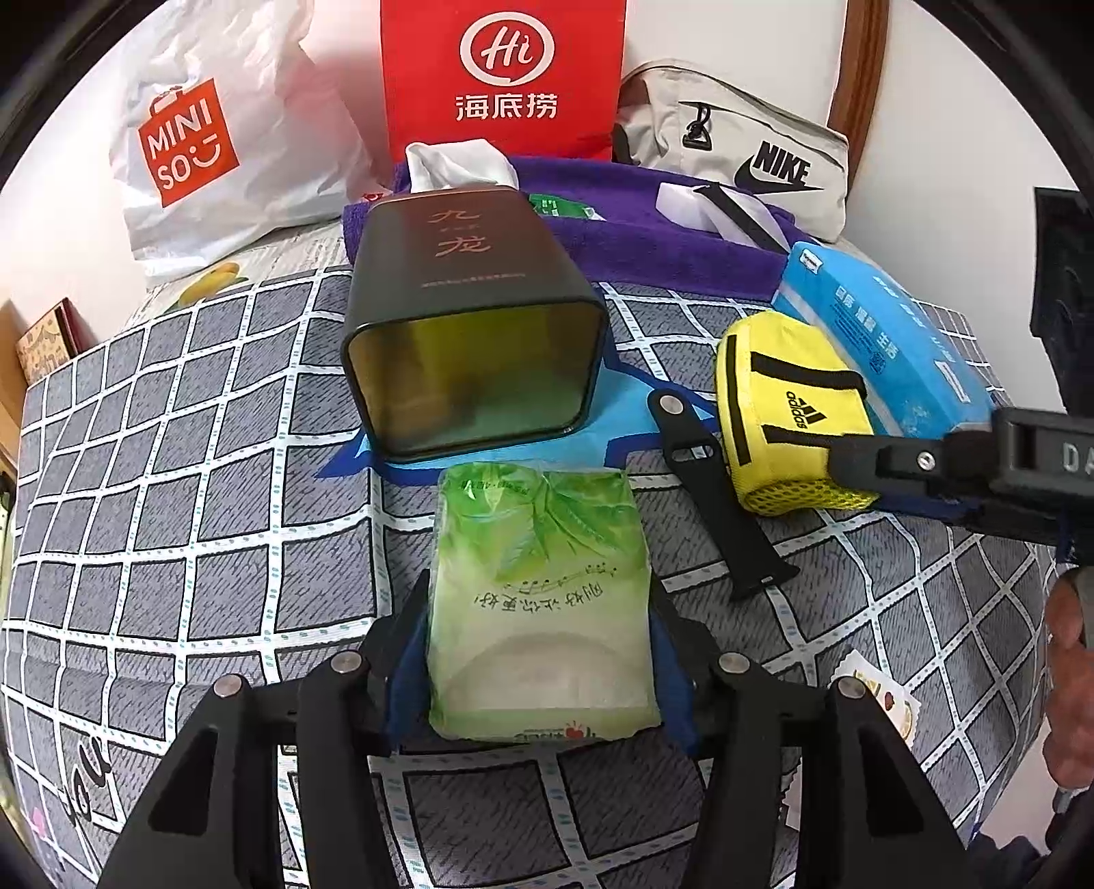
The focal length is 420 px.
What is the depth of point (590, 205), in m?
0.314
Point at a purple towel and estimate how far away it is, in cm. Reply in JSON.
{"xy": [636, 248], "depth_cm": 21.2}
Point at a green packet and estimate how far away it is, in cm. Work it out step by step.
Pixel: (541, 560)
Endpoints: (430, 602), (648, 598)
Span in pixels = √((648 − 430)² + (602 − 598)²) = 218 px
Actual span ≈ 5.3 cm
Distance = focal length × actual span ÷ span in pixels = 420 × 5.3 ÷ 218 = 10.2 cm
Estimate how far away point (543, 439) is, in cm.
16.0
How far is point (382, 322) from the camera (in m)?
0.103
